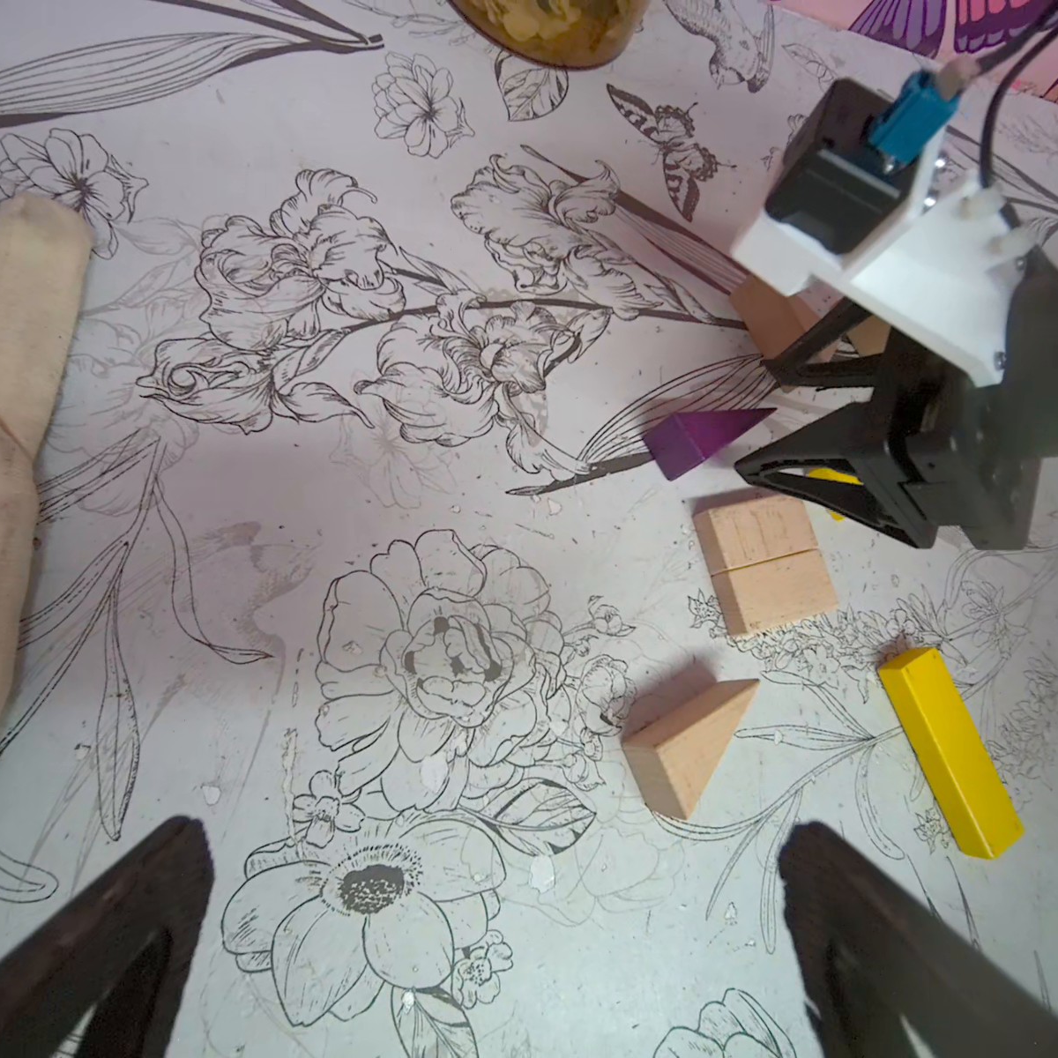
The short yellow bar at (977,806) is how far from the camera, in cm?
Approximately 28.9 cm.

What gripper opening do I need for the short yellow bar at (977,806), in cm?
Approximately 3.4 cm.

